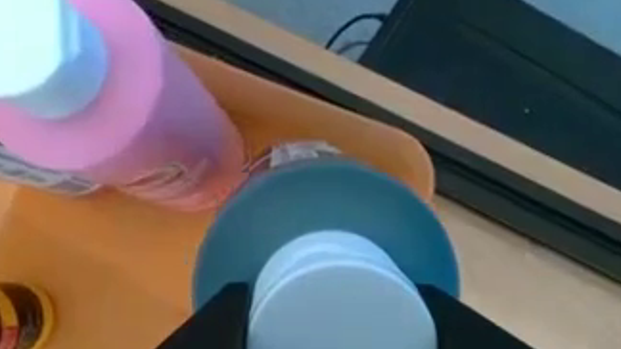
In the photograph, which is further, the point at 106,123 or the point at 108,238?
the point at 108,238

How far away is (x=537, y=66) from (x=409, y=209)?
577 millimetres

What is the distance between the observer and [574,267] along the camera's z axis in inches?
10.82

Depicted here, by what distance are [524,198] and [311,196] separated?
0.179 metres

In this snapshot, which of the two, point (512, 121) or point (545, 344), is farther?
point (512, 121)

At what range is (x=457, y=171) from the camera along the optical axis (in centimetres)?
26.9

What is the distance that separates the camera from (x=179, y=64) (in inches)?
6.92

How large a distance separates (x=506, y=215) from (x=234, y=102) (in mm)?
127

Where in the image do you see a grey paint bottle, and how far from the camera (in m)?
(319,250), 0.095 m

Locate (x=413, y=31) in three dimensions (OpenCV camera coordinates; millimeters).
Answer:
(103, -145, 649)

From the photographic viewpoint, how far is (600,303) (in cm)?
27.1

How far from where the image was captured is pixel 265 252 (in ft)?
0.359

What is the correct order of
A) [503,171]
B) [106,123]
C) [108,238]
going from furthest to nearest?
[108,238] → [503,171] → [106,123]

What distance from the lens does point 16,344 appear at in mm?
256

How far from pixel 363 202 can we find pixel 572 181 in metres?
0.188

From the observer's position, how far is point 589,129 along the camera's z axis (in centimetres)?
62.4

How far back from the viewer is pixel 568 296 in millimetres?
273

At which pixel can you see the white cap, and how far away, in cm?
(338,336), 8.7 cm

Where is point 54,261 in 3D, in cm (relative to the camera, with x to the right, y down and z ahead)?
(-12.2, 4.1, 28.8)
